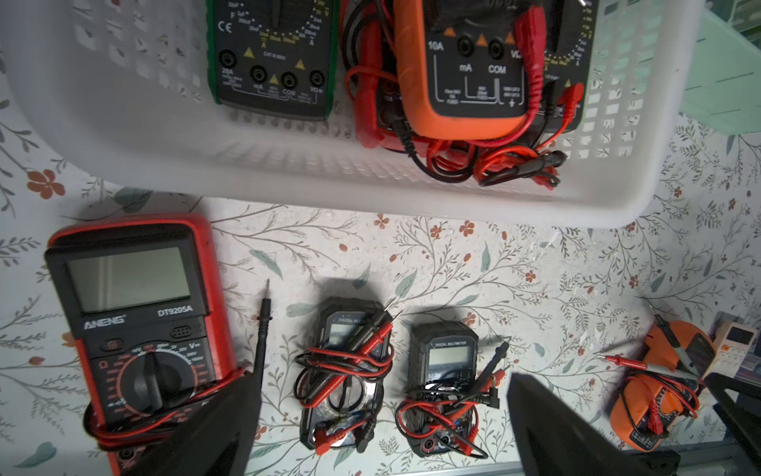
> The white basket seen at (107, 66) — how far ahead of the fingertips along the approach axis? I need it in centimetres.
6.2 cm.
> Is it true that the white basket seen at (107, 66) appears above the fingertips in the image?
Yes.
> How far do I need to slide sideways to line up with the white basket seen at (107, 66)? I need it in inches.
Left by 4.3 in.
